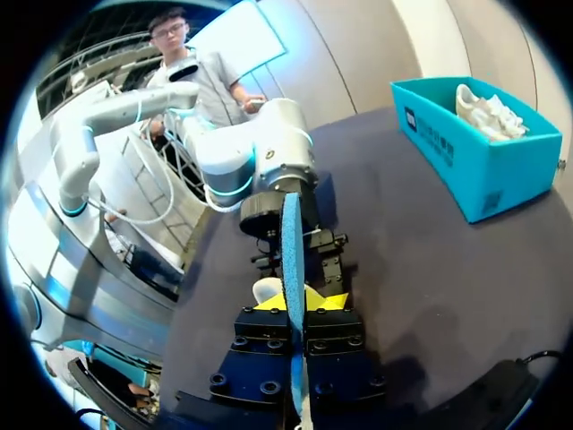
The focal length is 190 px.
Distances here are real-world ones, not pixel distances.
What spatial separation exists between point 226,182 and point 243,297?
0.214 m

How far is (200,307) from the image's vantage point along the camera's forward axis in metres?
0.344

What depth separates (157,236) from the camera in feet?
5.891

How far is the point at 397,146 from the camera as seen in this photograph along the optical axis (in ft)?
1.307

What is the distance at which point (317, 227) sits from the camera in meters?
0.234

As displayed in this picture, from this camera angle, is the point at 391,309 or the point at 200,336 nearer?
the point at 391,309

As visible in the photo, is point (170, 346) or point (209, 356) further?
point (170, 346)

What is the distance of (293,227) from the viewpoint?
0.095m

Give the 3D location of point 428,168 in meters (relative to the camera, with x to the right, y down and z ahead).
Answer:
(0.267, -0.106, 0.312)

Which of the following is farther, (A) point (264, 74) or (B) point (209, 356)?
(A) point (264, 74)

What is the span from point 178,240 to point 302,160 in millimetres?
2422

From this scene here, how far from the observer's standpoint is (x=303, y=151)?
26.3 centimetres

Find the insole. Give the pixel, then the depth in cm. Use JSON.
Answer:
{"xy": [293, 236], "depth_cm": 9.3}

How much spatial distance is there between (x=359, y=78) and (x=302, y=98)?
0.572m

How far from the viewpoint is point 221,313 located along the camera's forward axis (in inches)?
12.33

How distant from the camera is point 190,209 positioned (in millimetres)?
2373

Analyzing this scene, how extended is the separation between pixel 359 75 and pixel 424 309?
5.748ft

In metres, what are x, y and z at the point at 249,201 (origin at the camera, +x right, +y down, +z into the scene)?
(-0.052, -0.020, 0.192)
